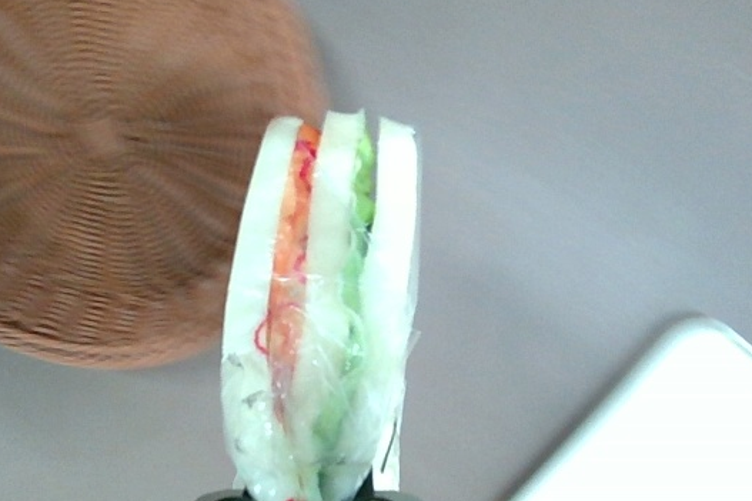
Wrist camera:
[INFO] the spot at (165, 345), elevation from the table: 6 centimetres.
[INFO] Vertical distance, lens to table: 39 centimetres.
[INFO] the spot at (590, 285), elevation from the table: 0 centimetres.
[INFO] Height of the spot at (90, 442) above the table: 0 centimetres.
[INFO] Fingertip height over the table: 25 centimetres.
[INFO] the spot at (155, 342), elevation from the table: 6 centimetres.
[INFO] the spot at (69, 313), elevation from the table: 3 centimetres.
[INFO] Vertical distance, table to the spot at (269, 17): 6 centimetres.
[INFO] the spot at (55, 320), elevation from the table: 4 centimetres.
